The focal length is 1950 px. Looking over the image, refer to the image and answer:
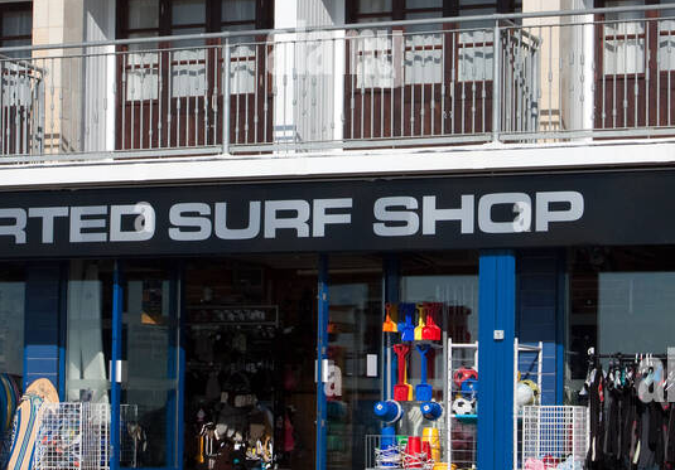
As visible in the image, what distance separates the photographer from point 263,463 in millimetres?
21507

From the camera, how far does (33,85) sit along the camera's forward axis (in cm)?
2218

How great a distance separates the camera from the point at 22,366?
21940 mm

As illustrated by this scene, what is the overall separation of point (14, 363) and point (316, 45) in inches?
195

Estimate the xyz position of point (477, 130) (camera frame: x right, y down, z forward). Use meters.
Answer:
(1.51, -1.13, 20.94)

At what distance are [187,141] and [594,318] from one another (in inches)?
206

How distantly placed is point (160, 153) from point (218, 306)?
6.28ft

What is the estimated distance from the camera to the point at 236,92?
22.0 metres

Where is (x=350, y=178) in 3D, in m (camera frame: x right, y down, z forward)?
(0.13, -0.58, 19.99)

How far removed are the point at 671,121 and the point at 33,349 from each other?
7461 millimetres

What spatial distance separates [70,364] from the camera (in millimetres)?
21846

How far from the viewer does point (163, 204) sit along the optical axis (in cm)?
2067

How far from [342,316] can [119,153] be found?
117 inches

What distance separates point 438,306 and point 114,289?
3.64 m

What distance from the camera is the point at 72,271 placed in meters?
21.8

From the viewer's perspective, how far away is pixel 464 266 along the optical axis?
67.1ft

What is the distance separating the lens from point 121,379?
21480 mm

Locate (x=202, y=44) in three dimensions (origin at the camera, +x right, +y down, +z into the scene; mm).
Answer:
(-1569, -2212, 22560)
